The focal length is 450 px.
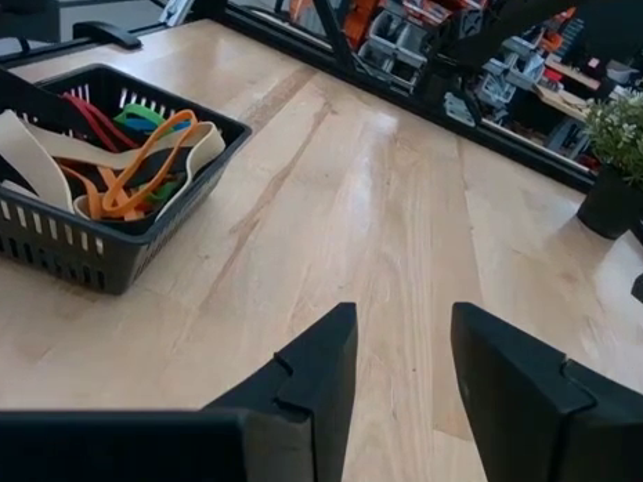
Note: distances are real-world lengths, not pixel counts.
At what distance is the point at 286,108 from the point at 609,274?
1.396ft

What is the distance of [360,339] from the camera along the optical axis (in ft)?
0.916

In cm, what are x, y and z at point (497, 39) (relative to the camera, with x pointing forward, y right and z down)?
(58.8, 23.9, -27.4)

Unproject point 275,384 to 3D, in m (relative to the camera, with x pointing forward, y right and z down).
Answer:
(0.066, -0.006, 0.021)

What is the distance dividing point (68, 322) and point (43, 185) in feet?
0.213

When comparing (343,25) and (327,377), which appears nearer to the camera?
(327,377)

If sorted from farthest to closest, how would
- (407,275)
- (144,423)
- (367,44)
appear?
(367,44)
(407,275)
(144,423)

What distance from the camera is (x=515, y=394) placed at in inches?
2.73

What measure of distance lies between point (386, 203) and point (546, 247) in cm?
20.5

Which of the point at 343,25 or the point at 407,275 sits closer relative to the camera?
the point at 407,275

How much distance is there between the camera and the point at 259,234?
0.327 metres

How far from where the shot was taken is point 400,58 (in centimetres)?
216.7

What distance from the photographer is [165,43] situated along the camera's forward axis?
55.6cm

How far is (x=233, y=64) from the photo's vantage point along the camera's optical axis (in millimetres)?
583

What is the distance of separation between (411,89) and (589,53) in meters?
3.711

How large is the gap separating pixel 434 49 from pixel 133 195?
541 mm

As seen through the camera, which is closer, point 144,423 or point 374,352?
point 144,423

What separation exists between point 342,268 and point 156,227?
14.8 cm

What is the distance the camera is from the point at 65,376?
202 millimetres

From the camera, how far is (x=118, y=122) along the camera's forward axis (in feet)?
0.956

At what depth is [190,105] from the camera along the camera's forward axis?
0.313 meters

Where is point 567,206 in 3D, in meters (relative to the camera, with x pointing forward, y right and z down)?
(0.637, 0.367, -0.052)

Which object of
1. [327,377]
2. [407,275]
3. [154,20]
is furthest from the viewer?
[154,20]
